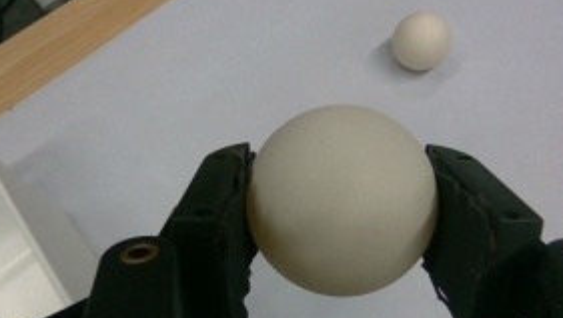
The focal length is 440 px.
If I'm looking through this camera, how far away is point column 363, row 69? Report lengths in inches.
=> It's 12.7 inches away.
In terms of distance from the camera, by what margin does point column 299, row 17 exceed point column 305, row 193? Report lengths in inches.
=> Roughly 10.7 inches farther from the camera.
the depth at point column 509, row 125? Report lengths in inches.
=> Roughly 11.4 inches from the viewpoint.
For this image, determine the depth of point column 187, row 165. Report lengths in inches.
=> Around 11.8 inches.
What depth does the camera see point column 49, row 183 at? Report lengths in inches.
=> About 12.0 inches.
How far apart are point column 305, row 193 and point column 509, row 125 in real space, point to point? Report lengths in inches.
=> Roughly 10.1 inches.
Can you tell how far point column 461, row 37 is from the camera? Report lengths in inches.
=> Around 12.9 inches.
